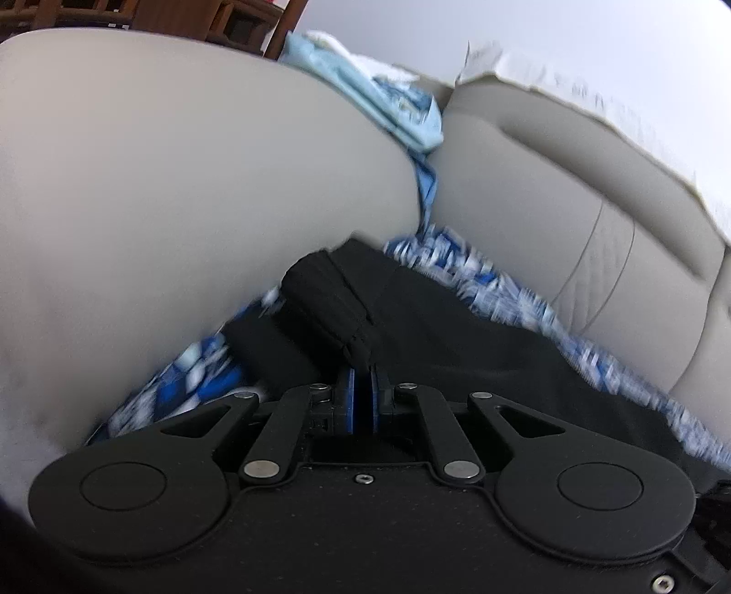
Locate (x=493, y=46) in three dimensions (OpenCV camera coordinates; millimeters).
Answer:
(267, -502, 537)

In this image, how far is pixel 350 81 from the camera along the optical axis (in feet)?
1.41

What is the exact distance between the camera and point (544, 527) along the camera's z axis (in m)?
0.04

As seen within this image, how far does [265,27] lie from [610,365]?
4.386 feet

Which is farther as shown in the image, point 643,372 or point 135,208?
point 643,372

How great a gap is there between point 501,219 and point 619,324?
28.1cm

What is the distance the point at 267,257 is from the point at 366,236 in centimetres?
15.2

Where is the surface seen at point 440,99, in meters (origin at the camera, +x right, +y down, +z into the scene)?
(0.155, -0.390, 0.614)

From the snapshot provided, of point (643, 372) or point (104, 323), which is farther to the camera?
point (643, 372)

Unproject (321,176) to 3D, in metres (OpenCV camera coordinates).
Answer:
(-0.037, -0.096, 0.279)

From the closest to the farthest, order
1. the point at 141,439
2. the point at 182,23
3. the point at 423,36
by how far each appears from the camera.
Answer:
the point at 141,439 → the point at 182,23 → the point at 423,36

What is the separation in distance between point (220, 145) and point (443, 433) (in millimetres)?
201

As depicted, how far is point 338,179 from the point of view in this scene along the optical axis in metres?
0.30

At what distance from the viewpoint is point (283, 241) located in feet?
0.75

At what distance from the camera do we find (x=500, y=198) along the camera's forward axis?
1.676ft

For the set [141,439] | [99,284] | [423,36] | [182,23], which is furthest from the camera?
[423,36]

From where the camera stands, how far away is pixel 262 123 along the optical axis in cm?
23.1

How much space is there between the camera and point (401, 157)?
46.9cm

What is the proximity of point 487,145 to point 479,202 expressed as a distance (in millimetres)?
107

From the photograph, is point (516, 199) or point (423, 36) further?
point (423, 36)

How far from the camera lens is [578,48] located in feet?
1.84

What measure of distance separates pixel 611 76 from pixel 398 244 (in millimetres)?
737

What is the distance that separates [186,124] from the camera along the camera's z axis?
169 millimetres
